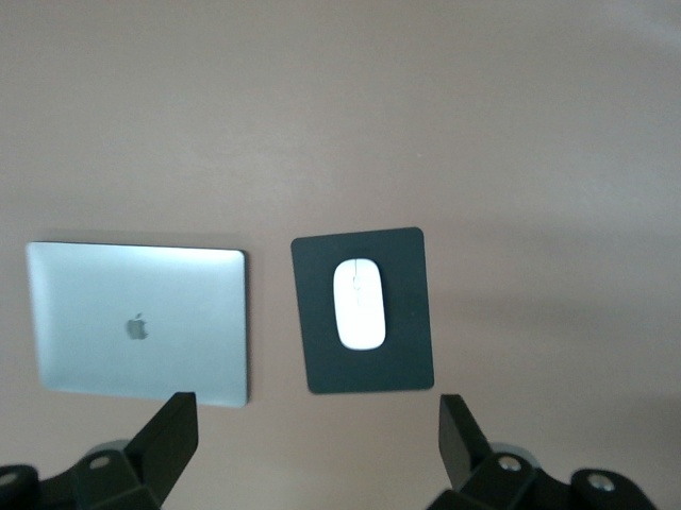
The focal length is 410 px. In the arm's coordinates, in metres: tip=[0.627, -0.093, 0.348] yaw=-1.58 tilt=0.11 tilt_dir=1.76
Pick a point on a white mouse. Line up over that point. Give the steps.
White mouse: at (358, 291)
Where the gripper would land: (366, 281)
Offset right in the picture: about -0.010 m
Offset up in the picture: about -0.012 m
Picture right, in the arm's axes = (cos(yaw), sin(yaw)) = (cos(-1.58), sin(-1.58)) = (-0.009, -1.000)
Picture up, in the arm's axes = (-sin(yaw), cos(yaw)) = (1.000, -0.009)
Move = offset right * picture right + offset up * picture up = -0.010 * (-0.009, -1.000) + (-0.012) * (1.000, -0.009) = (-0.012, 0.010) m
Target = tip + move = (0.627, -0.093) + (-0.012, 0.010) = (0.615, -0.083) m
Distance to move = sqrt((-0.012)^2 + 0.010^2) = 0.016 m
Already lined up (within 0.02 m)? 0.016 < 0.02, so yes
